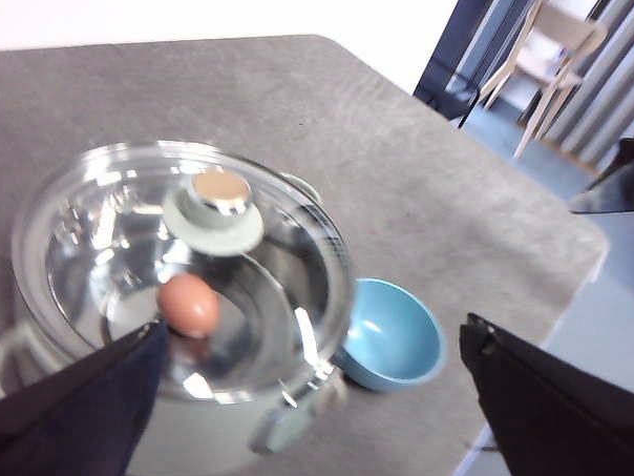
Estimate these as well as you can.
**Robot, is the steamer at (214, 445) under 45 centimetres from your finger tips? (Y/N)**
Y.

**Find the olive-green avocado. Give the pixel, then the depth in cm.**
I'd need a view that shows the olive-green avocado, and this one doesn't.

**Quick one: lateral offset from the jaws to the brown egg at (189, 305)? Answer in cm.**
The side-to-side move that centers the gripper on the brown egg at (189, 305) is 10.0 centimetres left.

